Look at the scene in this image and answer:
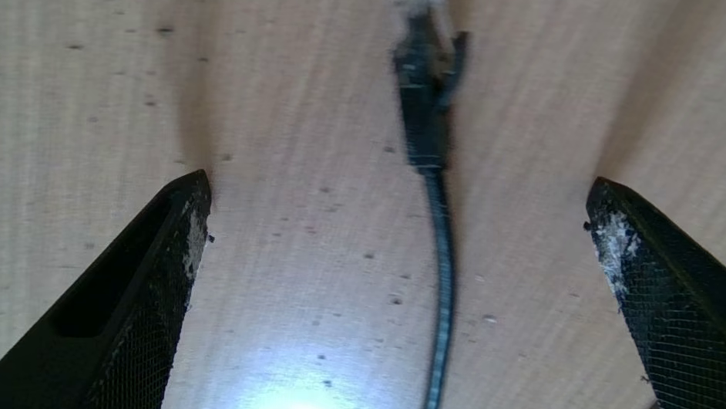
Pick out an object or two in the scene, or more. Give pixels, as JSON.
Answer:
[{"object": "ethernet cable", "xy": [446, 276]}]

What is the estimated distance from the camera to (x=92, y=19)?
10.7 cm

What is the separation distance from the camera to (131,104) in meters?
0.116

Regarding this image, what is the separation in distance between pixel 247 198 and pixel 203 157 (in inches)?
0.58

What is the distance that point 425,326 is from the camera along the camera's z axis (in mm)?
149

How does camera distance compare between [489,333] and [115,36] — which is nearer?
[115,36]

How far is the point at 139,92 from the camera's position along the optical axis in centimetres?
11.4

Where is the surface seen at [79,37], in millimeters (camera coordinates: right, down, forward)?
(-61, -36, 108)

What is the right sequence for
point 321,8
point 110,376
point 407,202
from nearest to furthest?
point 110,376, point 321,8, point 407,202

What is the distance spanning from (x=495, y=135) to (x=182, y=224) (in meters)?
0.073

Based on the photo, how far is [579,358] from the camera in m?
0.154

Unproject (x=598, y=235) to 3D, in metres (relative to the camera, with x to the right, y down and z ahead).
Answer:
(0.057, 0.008, 0.123)

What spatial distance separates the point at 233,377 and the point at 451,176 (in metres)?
0.096

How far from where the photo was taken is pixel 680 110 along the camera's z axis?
117 mm

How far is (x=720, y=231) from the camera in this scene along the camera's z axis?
13.3 cm

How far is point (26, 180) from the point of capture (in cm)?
12.5

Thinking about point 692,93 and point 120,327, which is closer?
point 120,327
